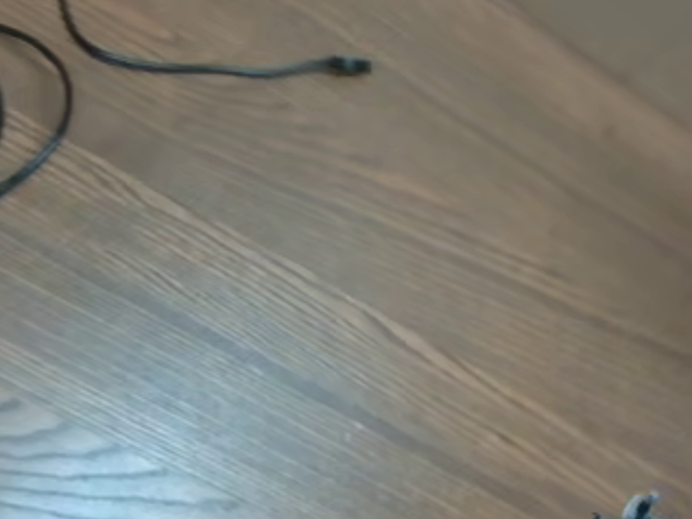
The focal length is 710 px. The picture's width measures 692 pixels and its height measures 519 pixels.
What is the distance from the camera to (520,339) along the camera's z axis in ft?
1.869

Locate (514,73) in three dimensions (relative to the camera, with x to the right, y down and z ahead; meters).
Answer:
(0.152, -0.171, 0.682)

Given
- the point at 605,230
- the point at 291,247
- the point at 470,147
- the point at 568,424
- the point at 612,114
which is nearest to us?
the point at 291,247

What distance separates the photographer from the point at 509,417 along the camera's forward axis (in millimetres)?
538

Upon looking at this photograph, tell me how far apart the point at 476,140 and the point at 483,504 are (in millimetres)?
300

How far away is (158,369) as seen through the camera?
421 mm

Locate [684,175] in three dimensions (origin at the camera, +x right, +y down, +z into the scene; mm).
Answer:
(335, -83, 751)

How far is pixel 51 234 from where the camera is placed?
1.371ft

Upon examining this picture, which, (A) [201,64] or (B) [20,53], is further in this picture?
(A) [201,64]

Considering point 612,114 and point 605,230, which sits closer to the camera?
point 605,230

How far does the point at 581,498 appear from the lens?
0.544 metres

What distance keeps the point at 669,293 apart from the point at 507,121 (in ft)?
0.710

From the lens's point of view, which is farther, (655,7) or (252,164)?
(655,7)

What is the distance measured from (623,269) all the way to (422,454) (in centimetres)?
28.3

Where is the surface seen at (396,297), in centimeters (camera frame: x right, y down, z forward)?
(3.5, 2.8, 52.6)

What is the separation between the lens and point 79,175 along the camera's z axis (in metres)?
0.440

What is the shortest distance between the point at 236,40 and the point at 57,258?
0.742 feet

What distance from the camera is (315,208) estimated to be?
1.704ft

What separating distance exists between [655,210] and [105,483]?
0.563 metres

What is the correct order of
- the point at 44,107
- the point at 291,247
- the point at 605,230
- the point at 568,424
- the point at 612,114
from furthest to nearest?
the point at 612,114 > the point at 605,230 > the point at 568,424 > the point at 291,247 > the point at 44,107

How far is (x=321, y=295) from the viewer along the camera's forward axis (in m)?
0.497

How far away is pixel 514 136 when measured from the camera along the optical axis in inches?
25.62

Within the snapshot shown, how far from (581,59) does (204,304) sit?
19.17 inches
